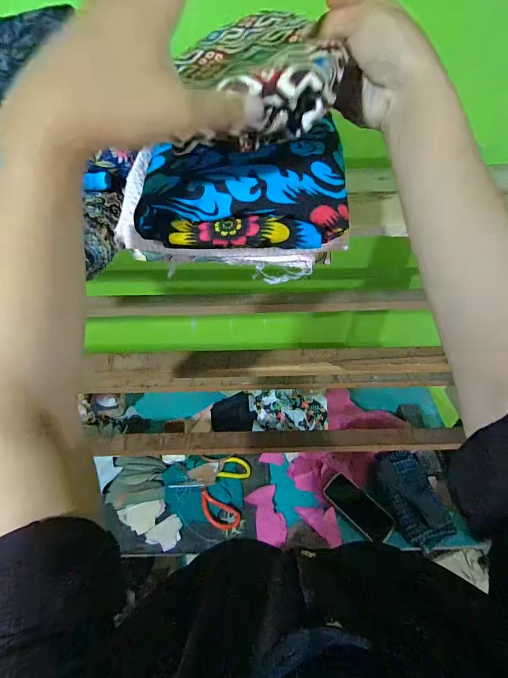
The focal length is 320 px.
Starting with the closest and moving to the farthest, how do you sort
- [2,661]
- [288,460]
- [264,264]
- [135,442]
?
1. [2,661]
2. [264,264]
3. [135,442]
4. [288,460]

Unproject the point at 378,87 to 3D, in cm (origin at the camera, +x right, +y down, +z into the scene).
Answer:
(9.1, -18.3, 23.7)

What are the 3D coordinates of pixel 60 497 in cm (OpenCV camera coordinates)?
(-13.6, 11.2, 22.9)

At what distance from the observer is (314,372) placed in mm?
497

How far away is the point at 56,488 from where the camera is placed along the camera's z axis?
0.757 feet

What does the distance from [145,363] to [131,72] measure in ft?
1.246

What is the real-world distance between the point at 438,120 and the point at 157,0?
184 mm

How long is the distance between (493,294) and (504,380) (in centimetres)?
6.2

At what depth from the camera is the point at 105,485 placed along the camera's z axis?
77.6 cm

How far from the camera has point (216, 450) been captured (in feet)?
2.172

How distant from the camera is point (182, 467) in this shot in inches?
32.04

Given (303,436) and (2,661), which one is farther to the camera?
(303,436)

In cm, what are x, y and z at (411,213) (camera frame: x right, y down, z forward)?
(12.3, -9.8, 25.3)

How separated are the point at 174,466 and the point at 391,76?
2.716 ft

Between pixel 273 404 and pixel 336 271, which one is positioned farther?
pixel 273 404

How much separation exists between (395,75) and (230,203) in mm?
144

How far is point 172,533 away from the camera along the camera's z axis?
2.416 feet

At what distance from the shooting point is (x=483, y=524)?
0.237 meters

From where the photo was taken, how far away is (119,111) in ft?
0.534

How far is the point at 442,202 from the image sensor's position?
0.763ft

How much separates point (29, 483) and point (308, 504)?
707 mm

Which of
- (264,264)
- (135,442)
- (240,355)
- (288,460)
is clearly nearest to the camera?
(264,264)
